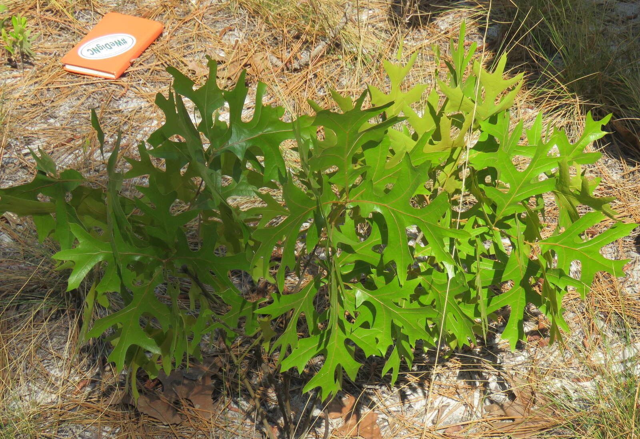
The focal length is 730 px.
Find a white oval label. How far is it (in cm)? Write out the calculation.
Position in the image: (107, 46)
Endpoints: (78, 53), (135, 39)
Size in the image = √((135 − 78)² + (53 − 39)²) = 59 px
Real size ≈ 8.3 cm
Distance from the camera = focal length × real size ÷ size in the image = 730 × 8.3 ÷ 59 = 102.7 cm
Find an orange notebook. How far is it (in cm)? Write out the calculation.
Position in the image: (111, 45)
Endpoints: (64, 69), (157, 22)
Size in the image = √((157 − 64)² + (69 − 22)²) = 104 px
Real size ≈ 14.7 cm
Distance from the camera = focal length × real size ÷ size in the image = 730 × 14.7 ÷ 104 = 103.2 cm
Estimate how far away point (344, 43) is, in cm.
100.0
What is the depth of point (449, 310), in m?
0.63
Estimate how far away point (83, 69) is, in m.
1.01
